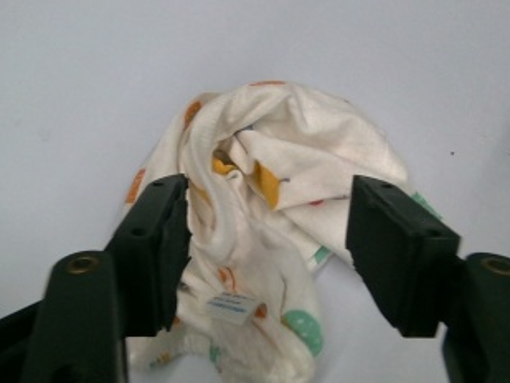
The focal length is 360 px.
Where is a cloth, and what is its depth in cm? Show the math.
Position in the image: (269, 144)
Endpoints: (184, 352), (322, 92)
Size in the image = √((322 − 184)² + (352 − 92)²) = 294 px
Actual size ≈ 14.8 cm
Depth = focal length × actual size / size in the image = 360 × 14.8 / 294 = 18.1 cm
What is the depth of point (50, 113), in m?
0.215
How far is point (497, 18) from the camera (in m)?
0.230
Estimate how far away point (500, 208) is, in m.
0.196
